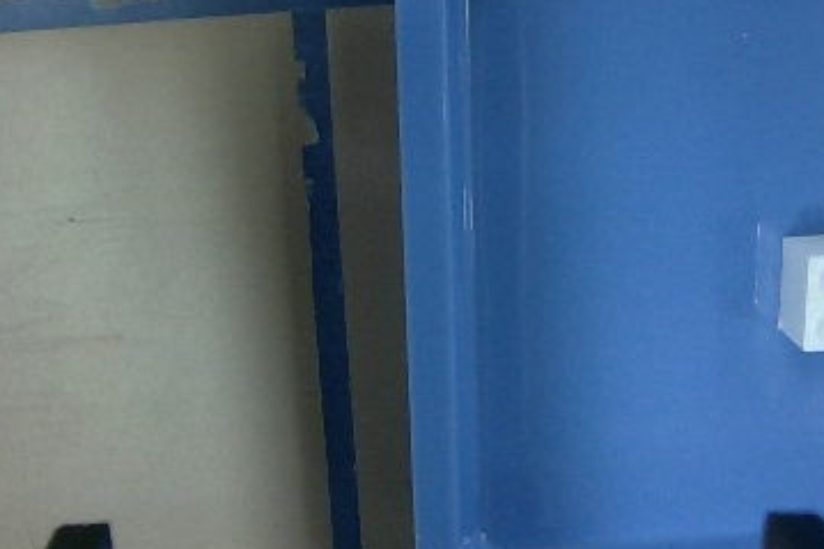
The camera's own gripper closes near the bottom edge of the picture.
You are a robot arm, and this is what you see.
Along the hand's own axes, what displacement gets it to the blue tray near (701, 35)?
9.5 cm right; 7.6 cm up; 17.8 cm forward
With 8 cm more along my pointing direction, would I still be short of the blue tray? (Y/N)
Y
